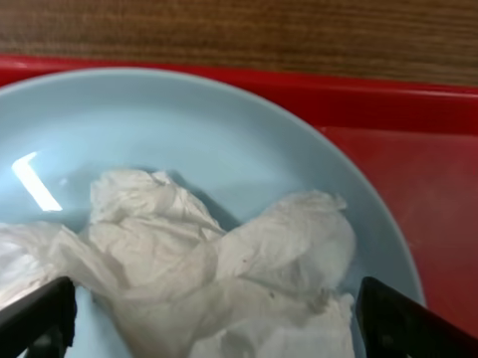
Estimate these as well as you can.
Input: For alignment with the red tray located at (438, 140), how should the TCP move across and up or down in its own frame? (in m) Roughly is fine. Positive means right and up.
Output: (0.09, 0.03)
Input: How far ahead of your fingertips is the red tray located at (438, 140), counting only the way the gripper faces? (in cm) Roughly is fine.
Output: 5
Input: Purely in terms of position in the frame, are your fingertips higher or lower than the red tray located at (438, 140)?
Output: lower
